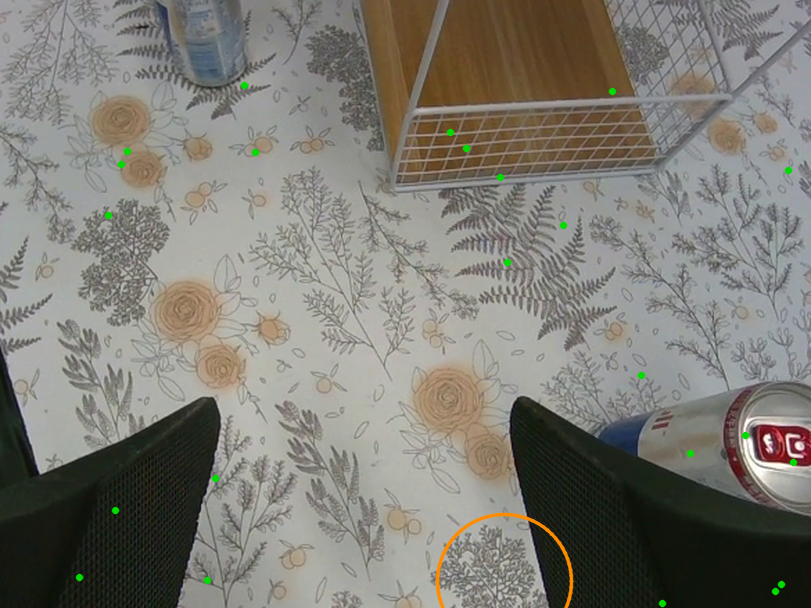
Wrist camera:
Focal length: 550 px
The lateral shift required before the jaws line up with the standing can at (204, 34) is 10.2 centimetres to the left.
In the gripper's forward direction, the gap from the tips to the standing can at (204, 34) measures 27.9 centimetres.
